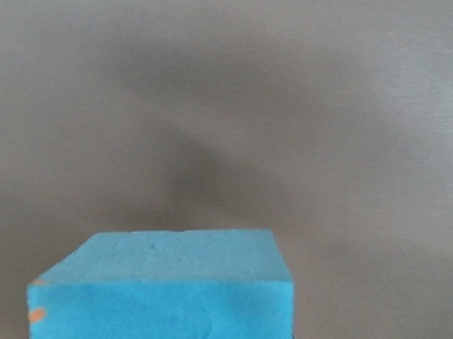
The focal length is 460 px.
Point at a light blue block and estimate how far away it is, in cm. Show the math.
Pixel: (161, 330)
Edge pixels: (31, 337), (292, 337)
Apparent size = 292 - 31 = 261 px
True size ≈ 6.0 cm
Depth = focal length * true size / apparent size = 460 * 6.0 / 261 = 10.6 cm
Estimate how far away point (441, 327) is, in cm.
25.6
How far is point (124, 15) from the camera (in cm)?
27.8
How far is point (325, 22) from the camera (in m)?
0.247
